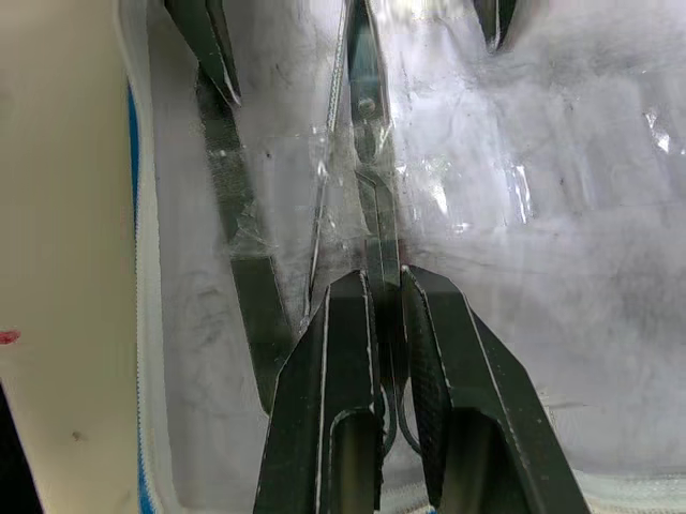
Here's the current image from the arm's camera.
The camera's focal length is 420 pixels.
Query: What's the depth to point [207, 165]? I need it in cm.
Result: 11.8cm
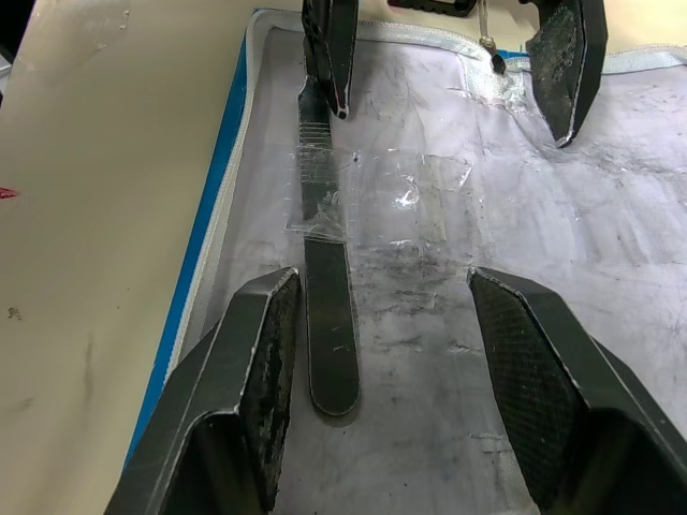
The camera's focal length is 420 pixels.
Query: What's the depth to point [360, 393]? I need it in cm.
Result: 9.4cm
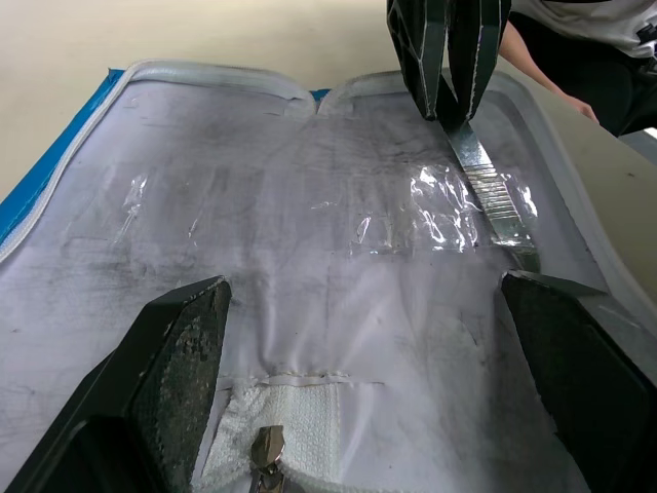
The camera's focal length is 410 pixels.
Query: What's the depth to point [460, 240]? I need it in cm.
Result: 11.5cm
